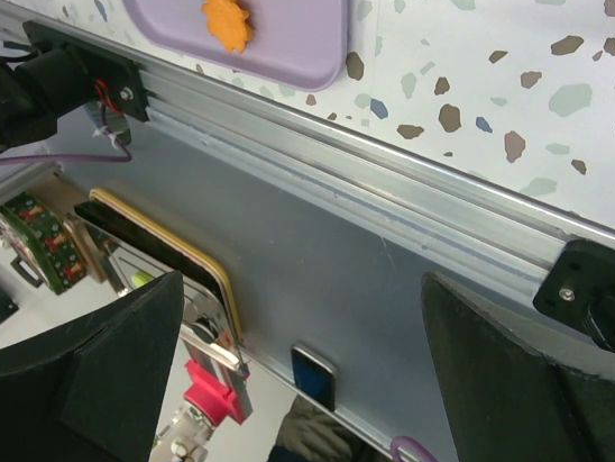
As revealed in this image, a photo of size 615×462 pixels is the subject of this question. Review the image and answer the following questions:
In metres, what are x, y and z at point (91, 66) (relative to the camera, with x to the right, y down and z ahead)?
(-0.236, -0.179, 0.474)

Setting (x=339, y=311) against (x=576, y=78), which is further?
(x=339, y=311)

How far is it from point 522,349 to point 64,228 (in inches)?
32.35

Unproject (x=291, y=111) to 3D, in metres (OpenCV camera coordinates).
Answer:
(-0.013, -0.094, 0.348)

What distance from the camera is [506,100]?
0.791ft

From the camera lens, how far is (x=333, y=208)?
38.7cm

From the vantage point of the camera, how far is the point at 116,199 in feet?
2.253

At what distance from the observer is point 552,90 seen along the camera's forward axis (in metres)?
0.224

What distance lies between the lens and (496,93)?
242mm

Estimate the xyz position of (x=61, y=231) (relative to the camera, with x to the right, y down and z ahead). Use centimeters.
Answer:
(-42.8, 0.0, 75.8)

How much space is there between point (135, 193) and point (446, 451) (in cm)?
55.5

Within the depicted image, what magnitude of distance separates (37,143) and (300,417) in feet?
2.367

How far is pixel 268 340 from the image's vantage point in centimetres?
69.5

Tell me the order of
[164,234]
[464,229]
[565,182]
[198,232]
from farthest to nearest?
1. [164,234]
2. [198,232]
3. [464,229]
4. [565,182]

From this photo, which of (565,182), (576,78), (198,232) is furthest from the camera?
(198,232)

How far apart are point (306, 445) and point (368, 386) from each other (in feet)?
1.216

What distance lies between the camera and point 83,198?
0.778 metres

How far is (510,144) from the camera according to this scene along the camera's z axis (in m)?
0.256

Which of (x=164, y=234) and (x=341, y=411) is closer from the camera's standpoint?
(x=164, y=234)

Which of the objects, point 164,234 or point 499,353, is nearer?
point 499,353

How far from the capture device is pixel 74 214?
74.7 centimetres

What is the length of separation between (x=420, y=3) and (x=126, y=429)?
0.782 ft

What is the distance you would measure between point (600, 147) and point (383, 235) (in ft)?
0.574
